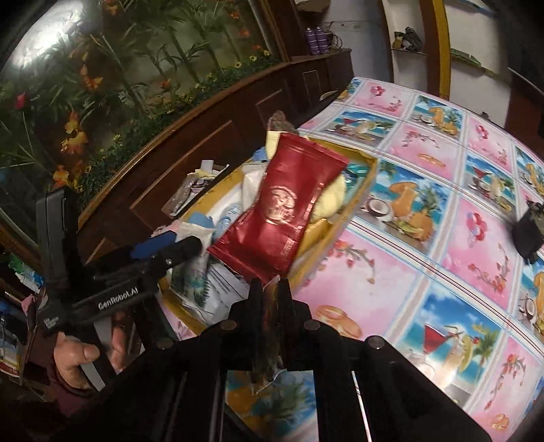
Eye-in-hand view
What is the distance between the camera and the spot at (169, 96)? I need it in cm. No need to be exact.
75
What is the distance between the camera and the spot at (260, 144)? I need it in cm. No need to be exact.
119
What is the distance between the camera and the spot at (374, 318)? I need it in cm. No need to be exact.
17
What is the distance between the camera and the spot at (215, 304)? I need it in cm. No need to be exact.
21
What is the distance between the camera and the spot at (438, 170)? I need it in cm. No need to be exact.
24
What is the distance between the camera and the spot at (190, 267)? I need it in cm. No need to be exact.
21
